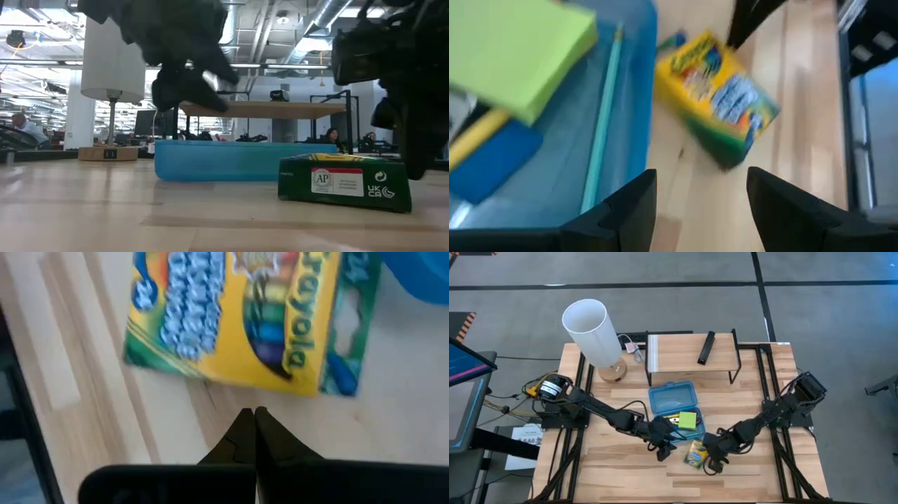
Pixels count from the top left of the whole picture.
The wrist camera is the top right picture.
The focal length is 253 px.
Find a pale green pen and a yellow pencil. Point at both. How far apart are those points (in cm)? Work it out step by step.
Pale green pen: pixel (602, 125), depth ≈ 17.7 cm
Yellow pencil: pixel (466, 148), depth ≈ 13.4 cm
Gap in the image plane ≈ 6.2 cm
Depth gap = 17.7 − 13.4 = 4.3 cm
Distance = √(gap in the image plane² + depth gap²) = √(6.2² + 4.3²) = 7.5 cm
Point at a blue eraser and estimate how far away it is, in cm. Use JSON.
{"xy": [489, 160], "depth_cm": 14.0}
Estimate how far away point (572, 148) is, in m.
0.168
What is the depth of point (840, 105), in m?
0.323
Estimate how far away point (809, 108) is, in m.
0.294
